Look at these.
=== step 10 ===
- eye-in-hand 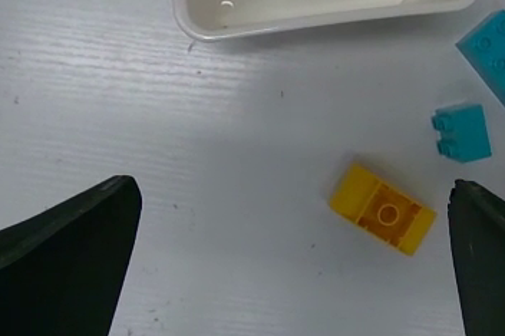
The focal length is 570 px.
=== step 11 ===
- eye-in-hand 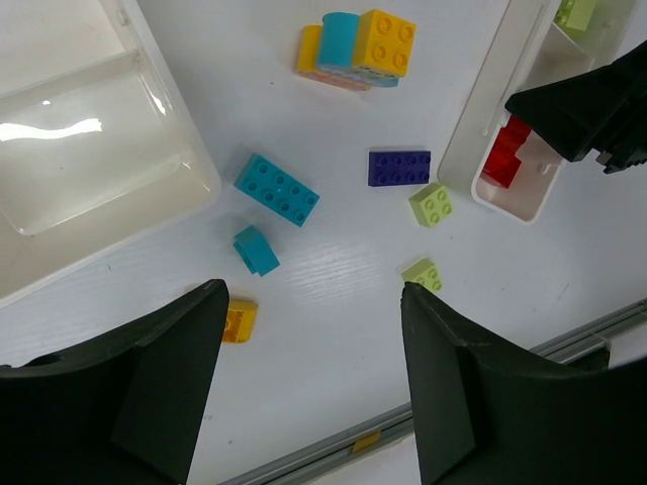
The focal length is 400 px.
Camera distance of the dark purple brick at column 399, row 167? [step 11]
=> 37.1 centimeters
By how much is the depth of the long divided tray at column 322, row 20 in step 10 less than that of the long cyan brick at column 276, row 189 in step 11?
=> 5.9 centimeters
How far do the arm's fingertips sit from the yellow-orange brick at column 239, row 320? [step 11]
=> 20.4 centimeters
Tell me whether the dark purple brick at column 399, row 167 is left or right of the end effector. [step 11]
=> right
